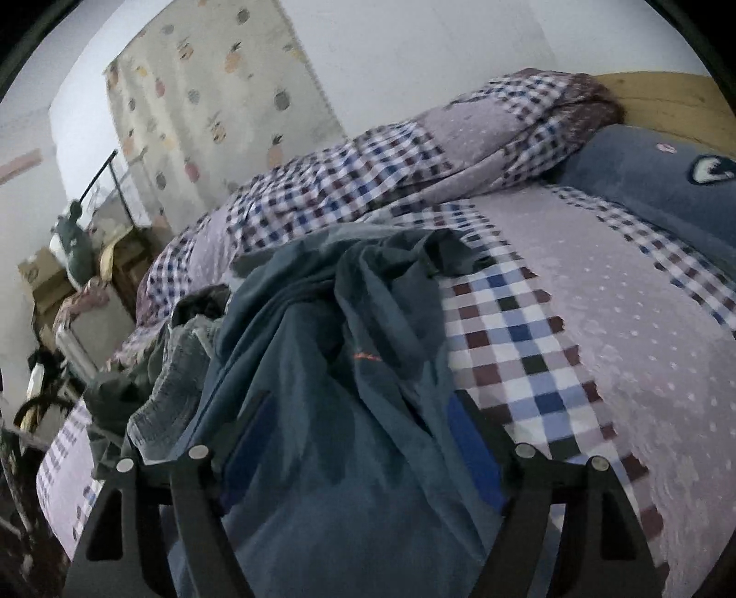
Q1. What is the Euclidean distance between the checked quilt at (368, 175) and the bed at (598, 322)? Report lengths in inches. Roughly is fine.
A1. 25

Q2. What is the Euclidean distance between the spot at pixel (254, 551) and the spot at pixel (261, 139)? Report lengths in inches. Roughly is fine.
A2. 56

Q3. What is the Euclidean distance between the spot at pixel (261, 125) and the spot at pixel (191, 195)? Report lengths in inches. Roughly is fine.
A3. 22

